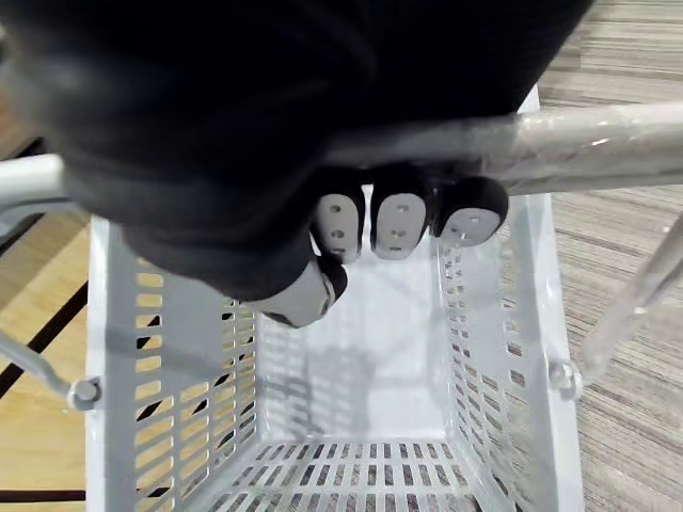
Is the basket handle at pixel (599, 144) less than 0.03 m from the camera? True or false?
false
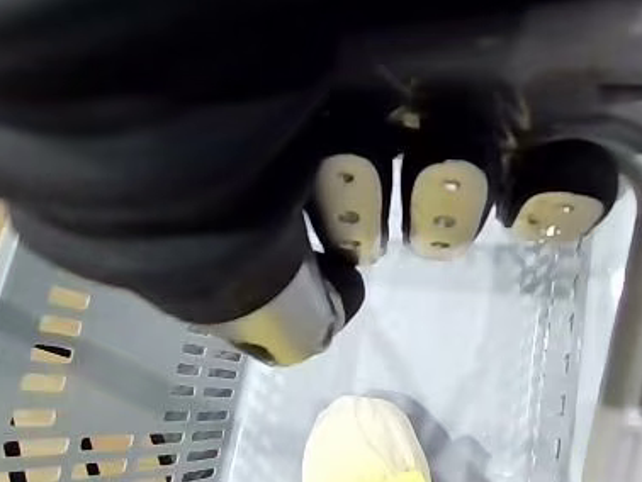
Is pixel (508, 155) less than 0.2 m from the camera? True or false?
true
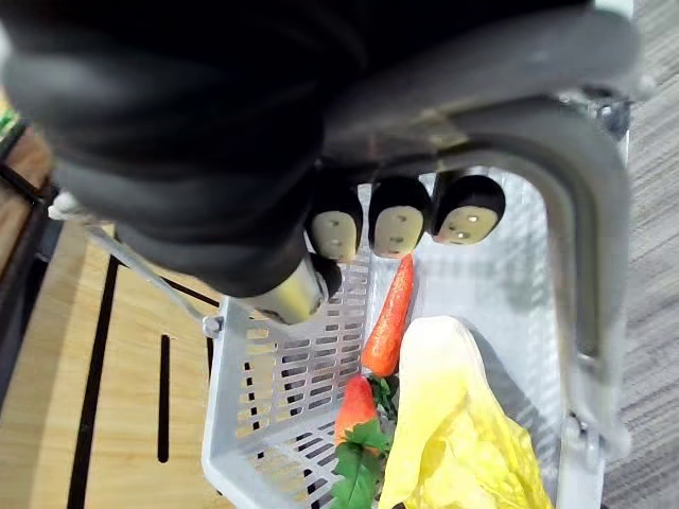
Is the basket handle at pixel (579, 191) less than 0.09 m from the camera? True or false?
true
